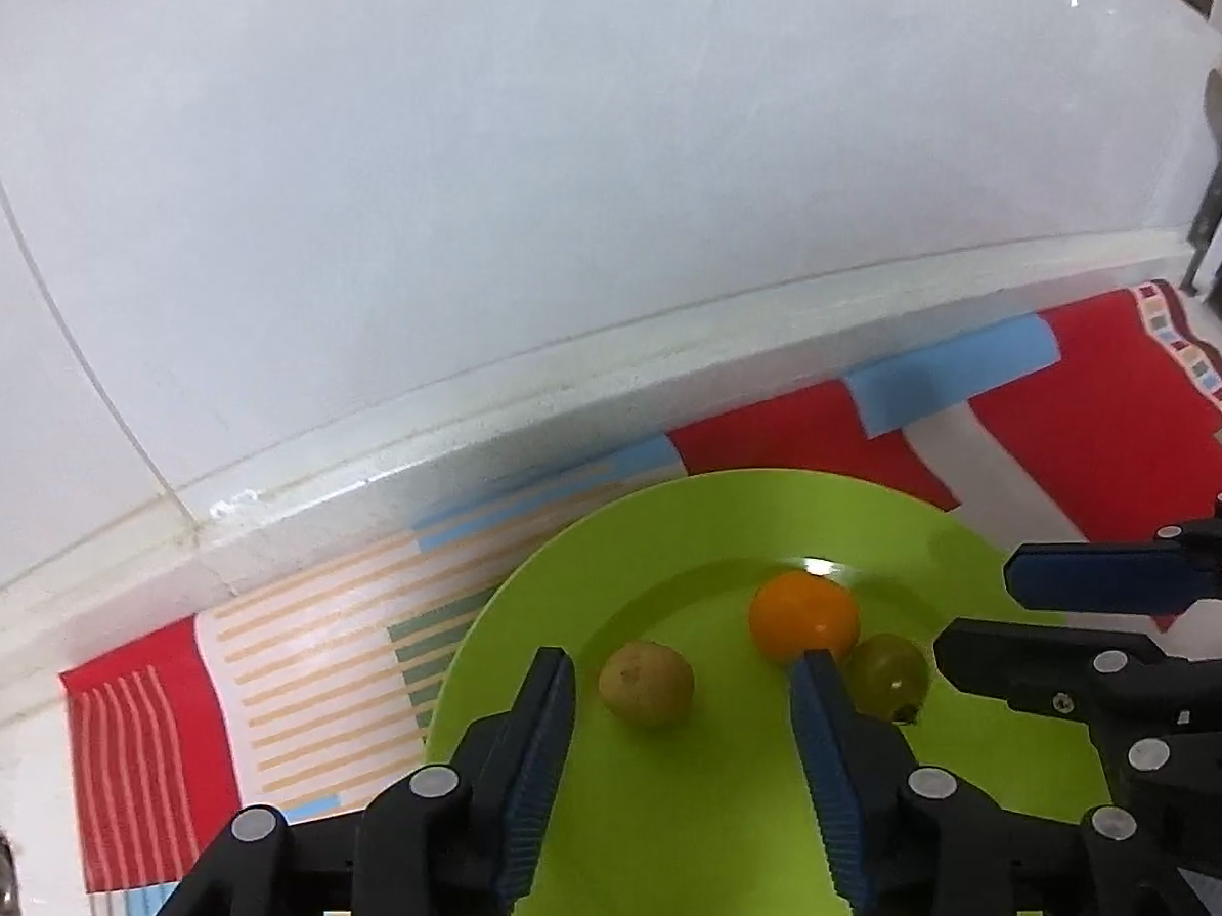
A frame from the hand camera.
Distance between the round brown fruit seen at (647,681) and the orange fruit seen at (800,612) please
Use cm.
They're about 5.0 cm apart.
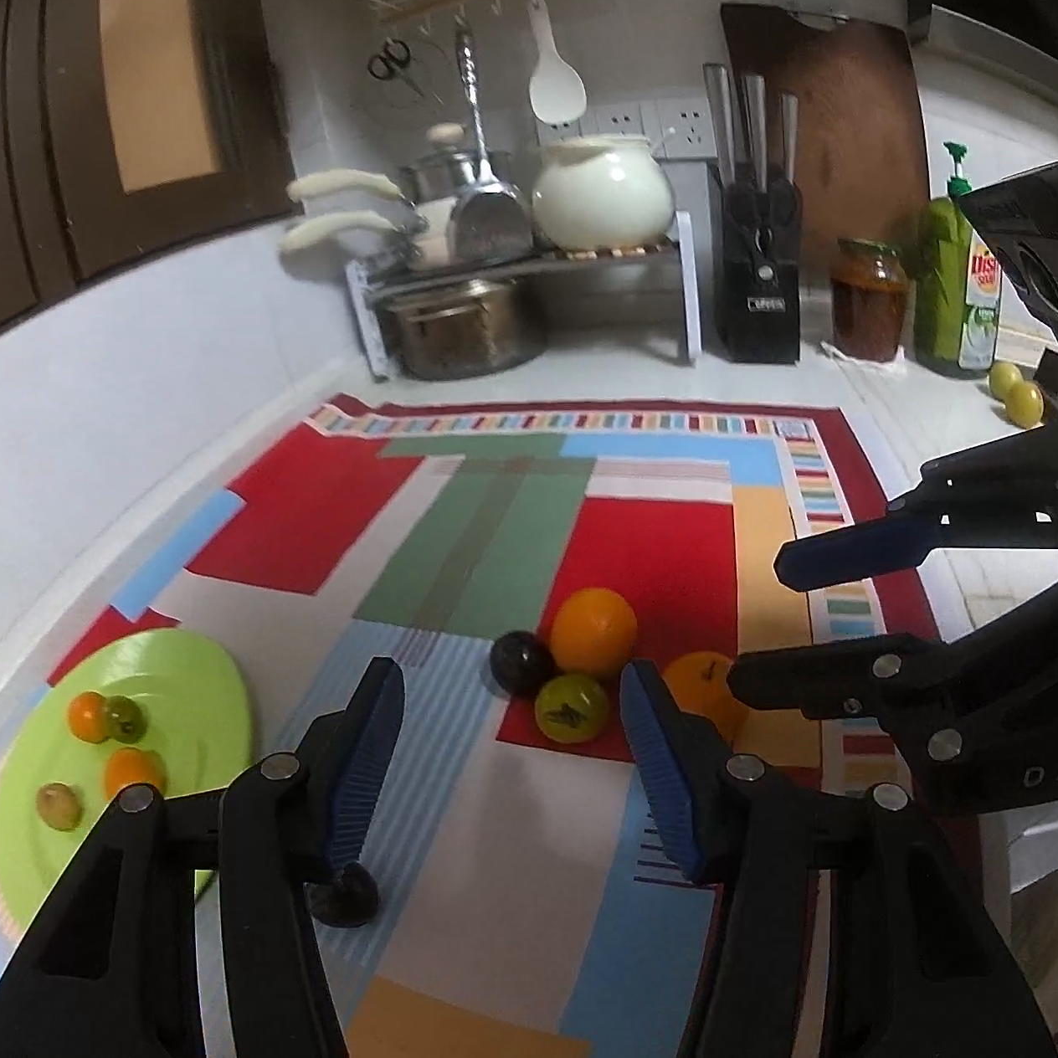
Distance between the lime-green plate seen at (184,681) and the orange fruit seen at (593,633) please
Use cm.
They're about 22.8 cm apart.
